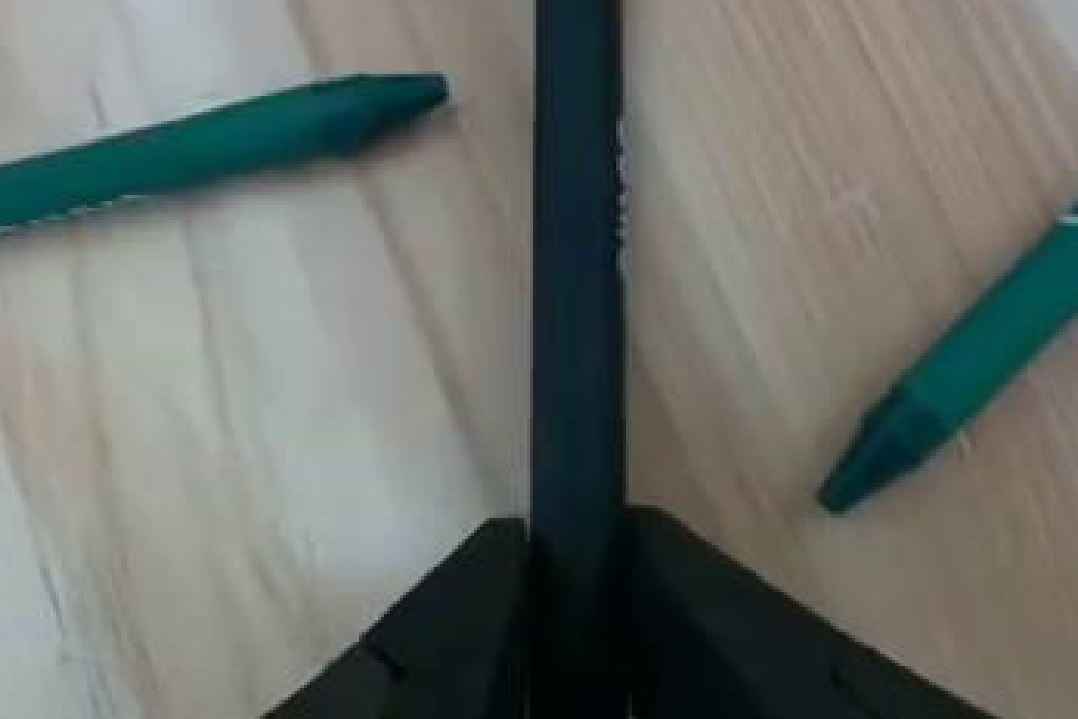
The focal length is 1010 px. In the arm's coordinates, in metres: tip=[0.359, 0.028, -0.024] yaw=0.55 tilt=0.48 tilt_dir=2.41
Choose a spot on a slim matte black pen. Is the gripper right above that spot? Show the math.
Slim matte black pen: at (574, 289)
Spot straight below the gripper: (583, 565)
Offset right in the image ≈ 0.001 m
Offset up in the image ≈ 0.025 m
Image right, in the arm's axes = (cos(yaw), sin(yaw)) = (cos(0.55), sin(0.55)) = (0.853, 0.523)
Image up, in the arm's axes = (-sin(yaw), cos(yaw)) = (-0.523, 0.853)
Move = offset right · image right + offset up · image up = 0.001 · (0.853, 0.523) + 0.025 · (-0.523, 0.853) = (-0.012, 0.022) m
New position = tip + move = (0.359, 0.028) + (-0.012, 0.022) = (0.347, 0.050) m
Distance to move = √((-0.012)² + 0.022²) = 0.025 m
Lined up (within 0.02 m)? 0.025 ≥ 0.02, so no
